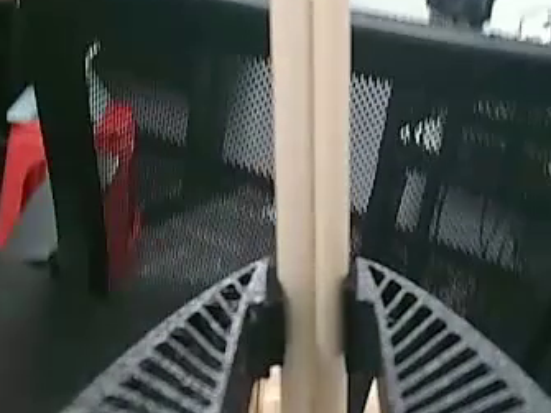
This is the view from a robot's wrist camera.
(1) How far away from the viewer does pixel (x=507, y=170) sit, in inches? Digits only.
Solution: 17.8
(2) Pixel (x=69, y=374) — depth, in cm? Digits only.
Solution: 44.4
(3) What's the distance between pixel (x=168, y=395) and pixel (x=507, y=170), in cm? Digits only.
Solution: 39.4
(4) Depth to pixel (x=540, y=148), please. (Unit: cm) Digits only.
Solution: 43.7
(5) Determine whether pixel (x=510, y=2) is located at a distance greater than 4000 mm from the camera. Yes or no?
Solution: No
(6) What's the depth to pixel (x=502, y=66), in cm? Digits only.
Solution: 38.3
